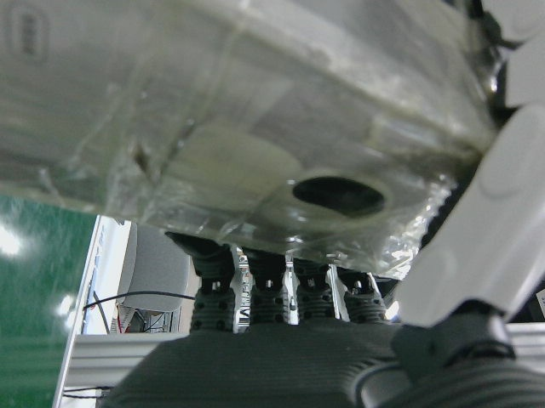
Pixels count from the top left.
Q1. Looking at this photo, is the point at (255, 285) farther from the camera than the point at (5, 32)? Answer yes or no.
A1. yes

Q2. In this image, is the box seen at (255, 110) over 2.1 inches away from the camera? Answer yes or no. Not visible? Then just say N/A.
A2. yes

